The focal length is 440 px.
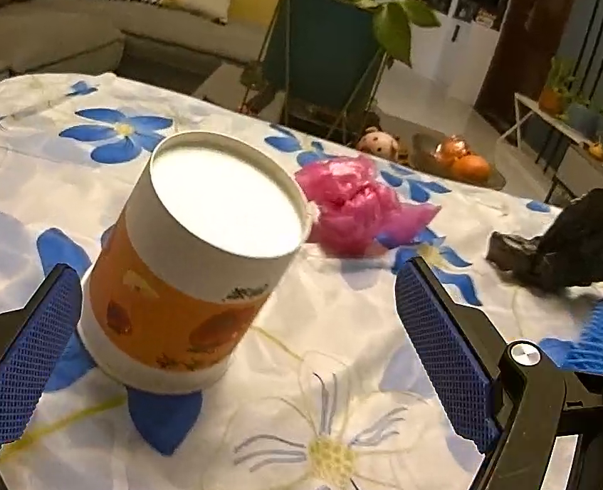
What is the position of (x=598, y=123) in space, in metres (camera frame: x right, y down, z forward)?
(1.918, -0.631, 2.212)

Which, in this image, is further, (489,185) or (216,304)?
(489,185)

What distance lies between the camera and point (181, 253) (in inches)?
4.49

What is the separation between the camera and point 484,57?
13.071ft

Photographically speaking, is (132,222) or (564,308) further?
(564,308)

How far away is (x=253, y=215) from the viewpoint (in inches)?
5.06

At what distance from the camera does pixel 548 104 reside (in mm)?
2484

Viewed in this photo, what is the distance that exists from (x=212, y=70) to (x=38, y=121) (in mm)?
1237

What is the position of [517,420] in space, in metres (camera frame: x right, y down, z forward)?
(0.038, 0.033, 0.066)

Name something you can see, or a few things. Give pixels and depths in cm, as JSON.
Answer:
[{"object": "can", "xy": [195, 261], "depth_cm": 11.5}]

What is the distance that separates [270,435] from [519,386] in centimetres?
11.4

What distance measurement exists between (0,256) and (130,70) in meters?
1.450

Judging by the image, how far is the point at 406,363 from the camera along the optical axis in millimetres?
214

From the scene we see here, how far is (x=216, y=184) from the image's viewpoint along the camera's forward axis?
0.130m

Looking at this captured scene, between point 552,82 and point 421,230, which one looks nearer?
point 421,230

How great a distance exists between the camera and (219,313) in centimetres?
12.9

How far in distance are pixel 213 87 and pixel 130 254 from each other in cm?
90.0

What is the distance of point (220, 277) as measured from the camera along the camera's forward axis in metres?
0.118
